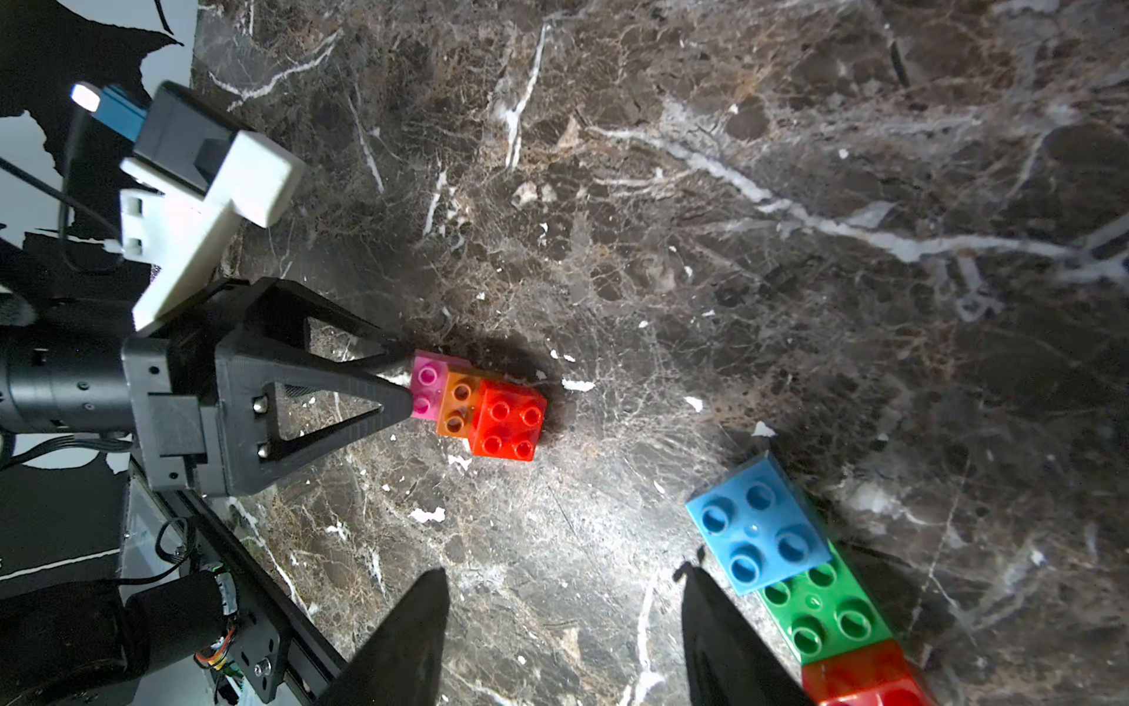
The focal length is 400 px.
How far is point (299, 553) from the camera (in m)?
0.328
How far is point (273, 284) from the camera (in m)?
0.226
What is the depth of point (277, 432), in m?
0.182
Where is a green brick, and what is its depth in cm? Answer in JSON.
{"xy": [825, 613], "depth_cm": 13.5}
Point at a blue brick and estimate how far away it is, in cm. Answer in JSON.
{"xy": [754, 518], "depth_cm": 12.9}
